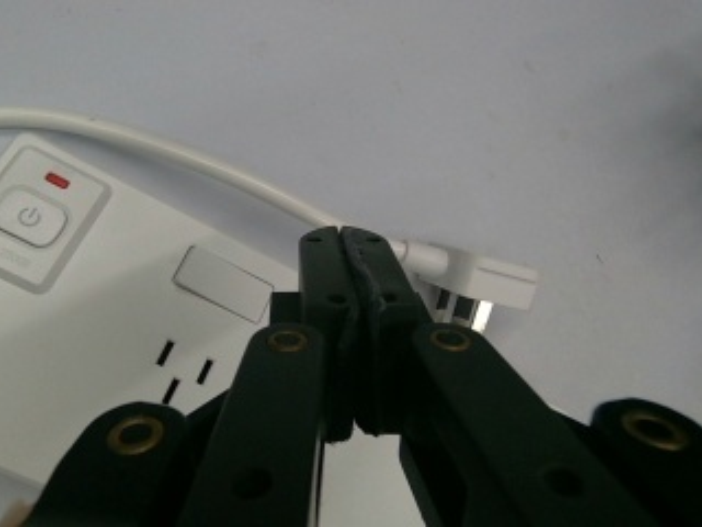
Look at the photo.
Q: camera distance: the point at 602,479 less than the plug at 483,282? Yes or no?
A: Yes.
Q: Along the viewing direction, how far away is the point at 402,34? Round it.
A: Depth: 24 centimeters.
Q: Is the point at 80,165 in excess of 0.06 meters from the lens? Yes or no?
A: Yes.
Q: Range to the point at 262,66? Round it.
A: It's about 20 centimeters away.
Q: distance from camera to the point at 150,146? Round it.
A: Roughly 16 centimeters.
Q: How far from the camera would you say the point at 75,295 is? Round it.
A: That's 13 centimeters.
